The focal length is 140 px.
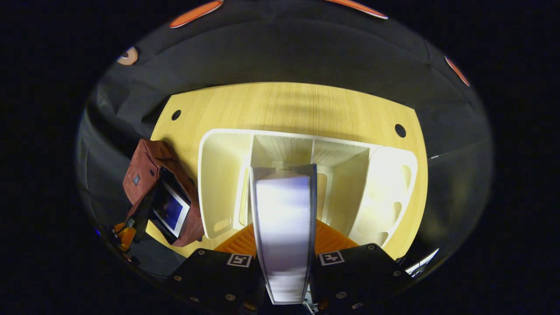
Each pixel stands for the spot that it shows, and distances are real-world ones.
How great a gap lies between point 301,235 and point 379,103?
51.6cm

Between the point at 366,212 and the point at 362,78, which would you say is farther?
the point at 362,78

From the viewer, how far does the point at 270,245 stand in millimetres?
75

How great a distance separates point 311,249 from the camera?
0.075 m

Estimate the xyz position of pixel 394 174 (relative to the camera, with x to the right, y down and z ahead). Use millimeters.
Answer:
(175, 23, 164)

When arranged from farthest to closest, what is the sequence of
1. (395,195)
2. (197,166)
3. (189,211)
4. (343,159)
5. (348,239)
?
1. (197,166)
2. (189,211)
3. (343,159)
4. (395,195)
5. (348,239)

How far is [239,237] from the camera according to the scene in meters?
0.099

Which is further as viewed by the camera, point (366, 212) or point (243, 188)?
point (243, 188)

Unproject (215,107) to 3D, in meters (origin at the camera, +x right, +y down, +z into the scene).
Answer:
(-0.237, -0.219, 0.434)

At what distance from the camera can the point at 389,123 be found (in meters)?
0.344

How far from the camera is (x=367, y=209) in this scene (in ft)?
0.560

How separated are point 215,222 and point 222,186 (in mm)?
91

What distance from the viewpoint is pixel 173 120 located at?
455 mm

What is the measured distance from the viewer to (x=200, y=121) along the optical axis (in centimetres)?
42.9

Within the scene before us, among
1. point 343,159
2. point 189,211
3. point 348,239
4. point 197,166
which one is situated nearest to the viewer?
point 348,239

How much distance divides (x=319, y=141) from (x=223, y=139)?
0.150 meters

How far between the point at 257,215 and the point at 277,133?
12.8 cm

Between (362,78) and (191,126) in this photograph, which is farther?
(191,126)

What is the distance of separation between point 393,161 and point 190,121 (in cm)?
60.7

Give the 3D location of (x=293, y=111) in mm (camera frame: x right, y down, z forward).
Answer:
(36, -163, 388)

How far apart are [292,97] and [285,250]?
43.7 centimetres

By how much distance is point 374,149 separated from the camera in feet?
0.535

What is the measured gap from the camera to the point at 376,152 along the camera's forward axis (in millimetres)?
163
